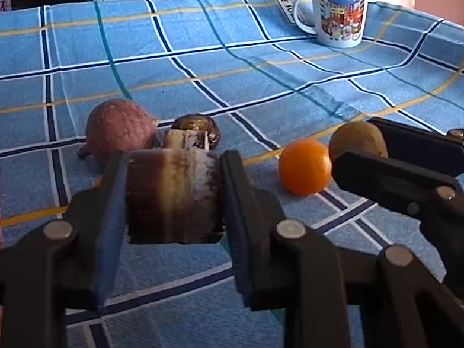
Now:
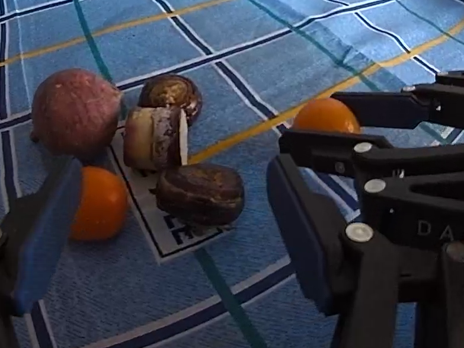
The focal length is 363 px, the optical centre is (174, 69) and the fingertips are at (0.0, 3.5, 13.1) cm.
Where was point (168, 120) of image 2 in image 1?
[196, 136]
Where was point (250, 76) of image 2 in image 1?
[259, 122]
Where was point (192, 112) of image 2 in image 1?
[212, 141]
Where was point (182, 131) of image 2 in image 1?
[206, 147]
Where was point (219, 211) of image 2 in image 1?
[231, 208]
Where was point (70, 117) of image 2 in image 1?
[120, 129]
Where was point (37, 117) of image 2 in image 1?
[91, 130]
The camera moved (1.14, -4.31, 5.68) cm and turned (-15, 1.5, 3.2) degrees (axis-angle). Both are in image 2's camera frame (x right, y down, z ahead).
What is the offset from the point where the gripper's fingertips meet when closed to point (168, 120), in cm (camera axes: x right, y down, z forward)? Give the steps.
In image 1: (196, 136)
Lens distortion: small
With the camera's turn undone = (196, 136) rotated by (15, -1.5, -3.2) degrees = (187, 39)
Shift in y = 39 - 120 = -81 px
Pixels from centre = 39 - 69 = -30 px
Depth = (focal length × move down - pixels from centre × move ahead) / shift = (363 × (-4.31) - (-30) × 5.68) / (-81) = (-1564.53 - (-170.4)) / (-81) = -1394.13 / (-81) = 17.2 cm
Right of the camera = (x - centre x) × depth / focal length = (168 - 174) × 17.2 / 363 = -0.3 cm
Down from the camera = (y - centre y) × depth / focal length = (120 - 69) × 17.2 / 363 = 2.4 cm
From the fingertips = (right, down, depth) - fingertips = (-0.3, 2.4, 17.2) - (0.0, 3.5, 13.1) = (-0.3, -1.1, 4.1) cm
Between the fingers? no
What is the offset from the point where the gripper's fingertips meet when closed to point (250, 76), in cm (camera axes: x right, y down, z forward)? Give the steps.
In image 1: (259, 122)
Lens distortion: small
With the camera's turn undone = (259, 122) rotated by (15, -1.5, -3.2) degrees = (249, 22)
Shift in y = 22 - 76 = -54 px
Pixels from centre = 22 - 69 = -47 px
Depth = (focal length × move down - pixels from centre × move ahead) / shift = (363 × (-4.31) - (-47) × 5.68) / (-54) = (-1564.53 - (-266.96)) / (-54) = -1297.57 / (-54) = 24.0 cm
Right of the camera = (x - centre x) × depth / focal length = (250 - 174) × 24.0 / 363 = 5.0 cm
Down from the camera = (y - centre y) × depth / focal length = (76 - 69) × 24.0 / 363 = 0.5 cm
From the fingertips = (right, down, depth) - fingertips = (5.0, 0.5, 24.0) - (0.0, 3.5, 13.1) = (5.0, -3.0, 10.9) cm
Between the fingers? no
